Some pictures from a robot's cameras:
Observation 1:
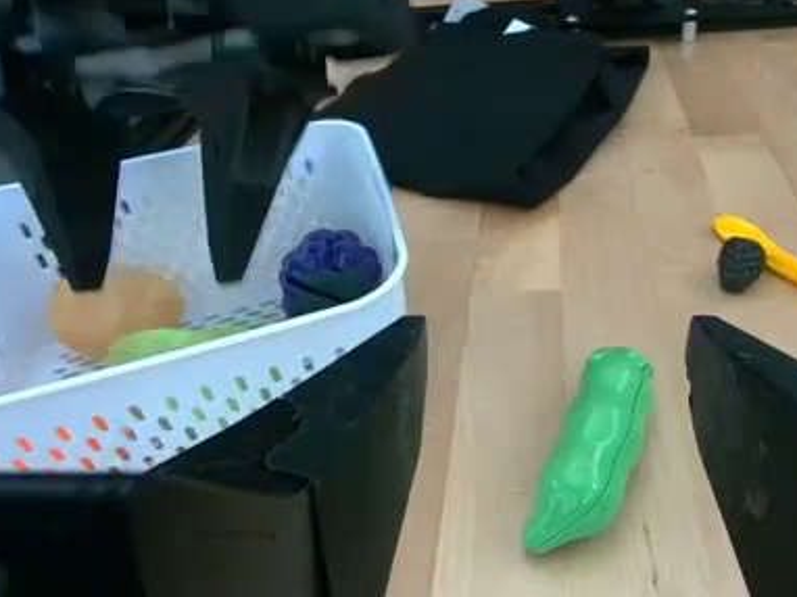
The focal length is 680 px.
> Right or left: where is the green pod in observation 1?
right
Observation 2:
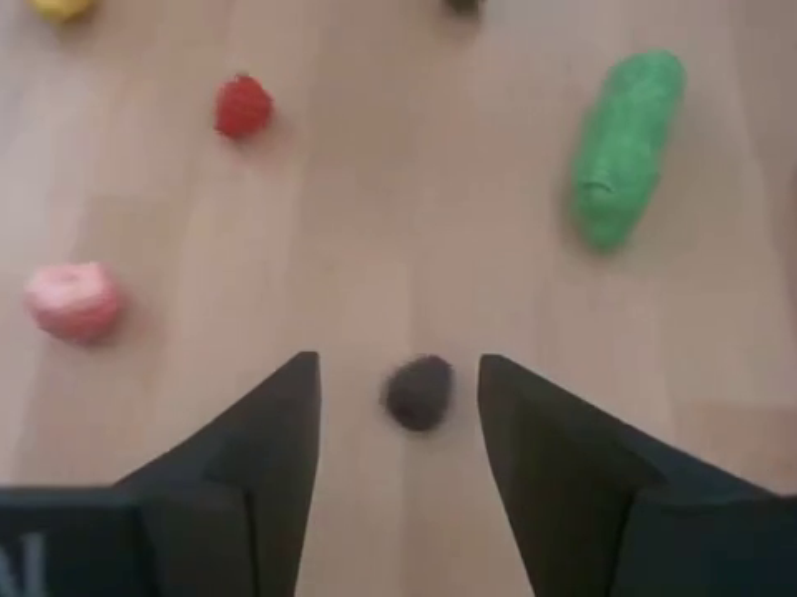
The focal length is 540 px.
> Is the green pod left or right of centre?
right
